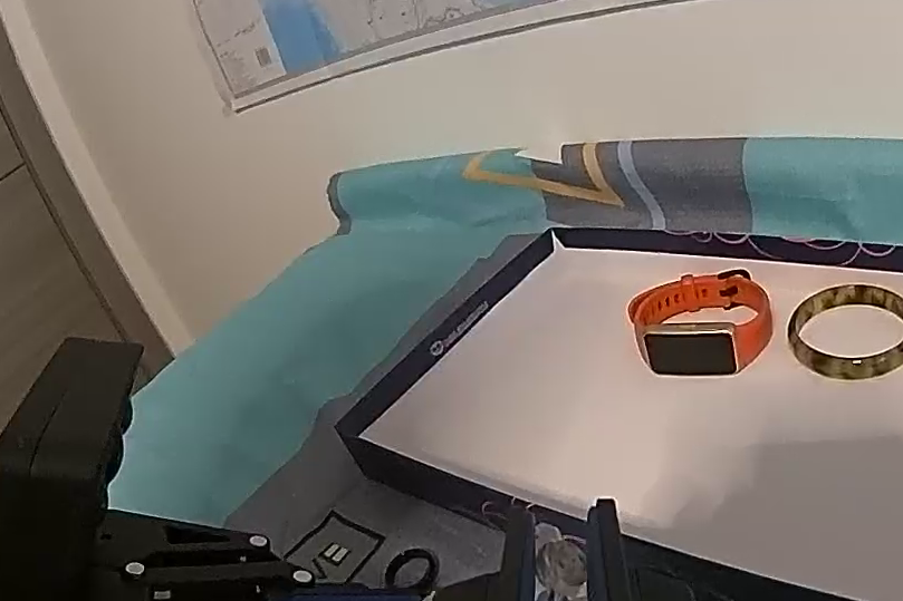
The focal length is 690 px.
Do you know how wide the orange smartwatch is, in cm?
6.3 centimetres.
distance camera the shallow navy box
Answer in cm.
21.4 centimetres.
